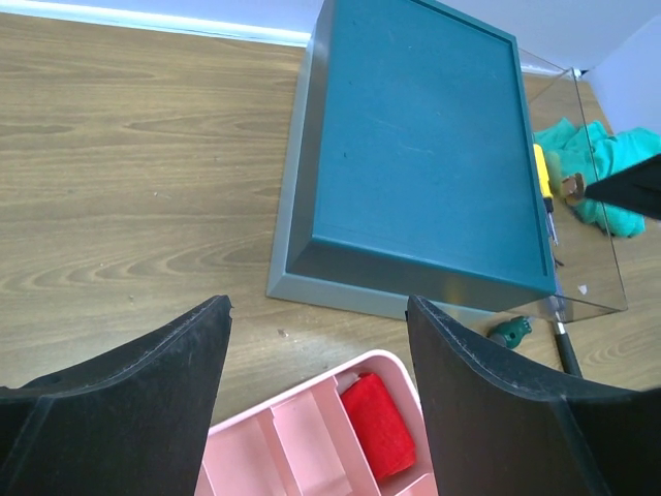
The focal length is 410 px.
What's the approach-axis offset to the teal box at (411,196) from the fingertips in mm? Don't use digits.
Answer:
One hundred seventy-three millimetres.
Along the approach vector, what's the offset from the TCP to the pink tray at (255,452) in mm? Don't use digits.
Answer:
Seventeen millimetres.
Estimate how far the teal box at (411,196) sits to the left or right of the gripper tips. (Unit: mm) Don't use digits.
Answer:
Right by seventy-two millimetres.
